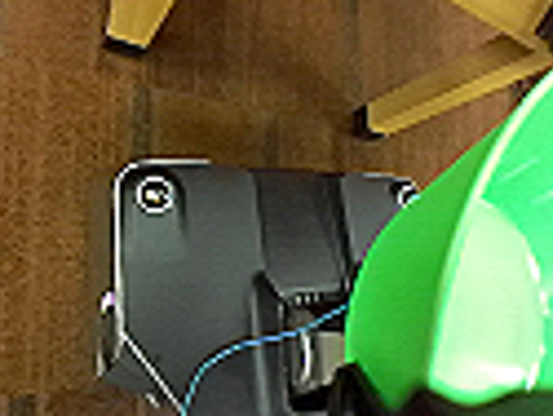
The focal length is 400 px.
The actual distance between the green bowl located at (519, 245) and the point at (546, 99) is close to 7.3 centimetres.
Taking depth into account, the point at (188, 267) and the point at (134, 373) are 16.1 centimetres apart.
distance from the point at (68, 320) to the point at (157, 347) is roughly 33.5 centimetres
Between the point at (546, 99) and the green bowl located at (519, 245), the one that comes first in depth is the point at (546, 99).
